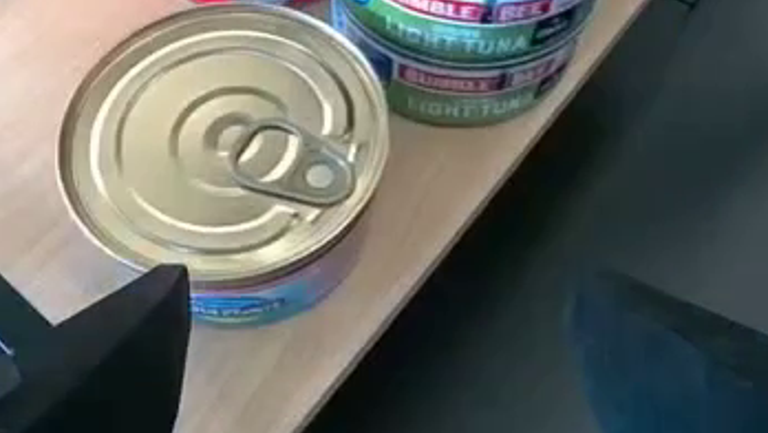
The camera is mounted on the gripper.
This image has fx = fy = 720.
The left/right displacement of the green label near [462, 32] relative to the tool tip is 0.028 metres right.
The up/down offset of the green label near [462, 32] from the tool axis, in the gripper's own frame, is 0.024 metres up.
